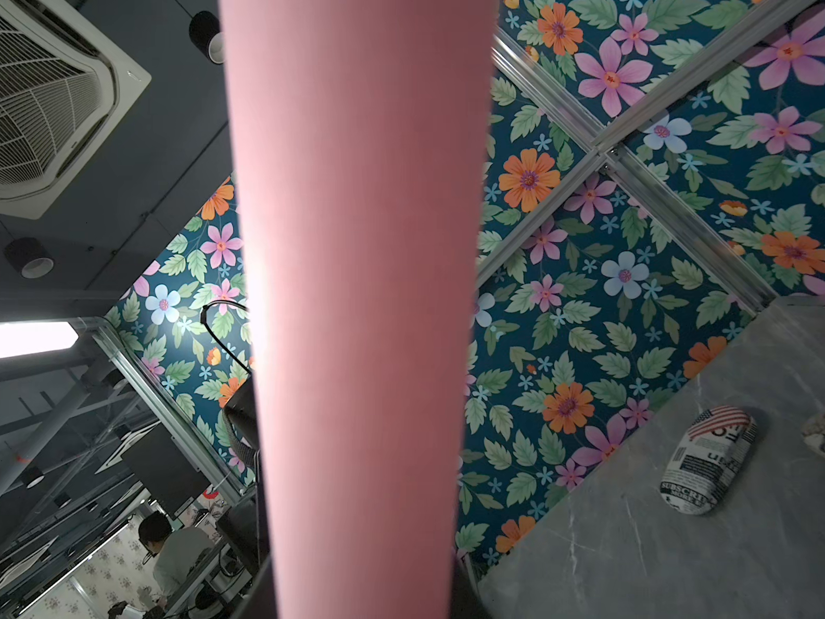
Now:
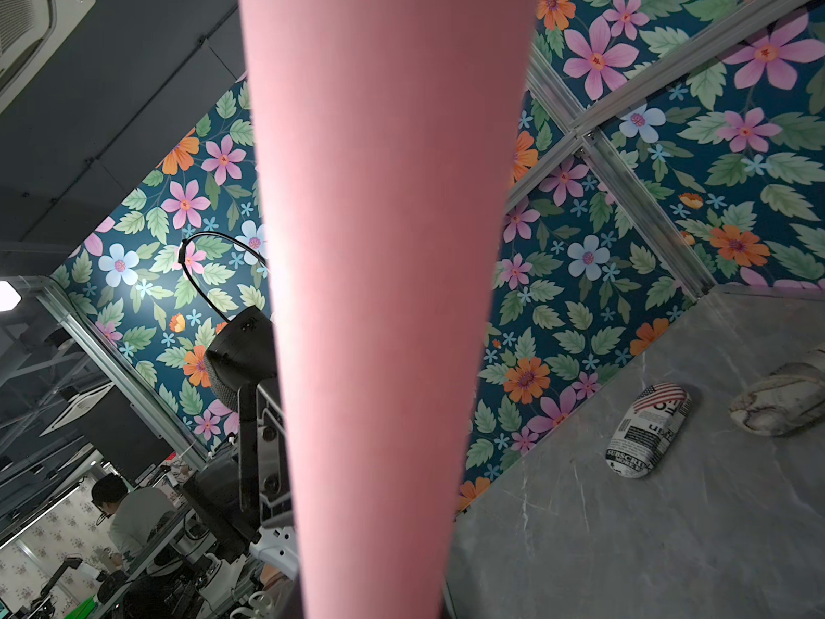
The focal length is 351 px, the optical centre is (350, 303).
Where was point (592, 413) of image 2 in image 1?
[644, 442]
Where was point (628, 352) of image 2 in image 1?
[682, 374]
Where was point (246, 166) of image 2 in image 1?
hidden
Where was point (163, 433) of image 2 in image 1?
[200, 465]
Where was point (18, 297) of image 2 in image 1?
[76, 336]
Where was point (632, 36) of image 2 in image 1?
[643, 52]
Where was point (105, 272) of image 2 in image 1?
[151, 311]
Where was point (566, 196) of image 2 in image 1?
[594, 213]
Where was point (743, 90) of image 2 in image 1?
[771, 91]
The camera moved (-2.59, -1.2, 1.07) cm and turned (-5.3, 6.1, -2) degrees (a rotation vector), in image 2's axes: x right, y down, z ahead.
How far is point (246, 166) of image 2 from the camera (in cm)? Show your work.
In image 1: hidden, so can't triangulate
Depth ≈ 74.4 cm
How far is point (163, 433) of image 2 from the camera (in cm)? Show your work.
In image 1: (200, 465)
Lens distortion: small, but non-square pixels can throw off triangulation
Depth ≈ 76.2 cm
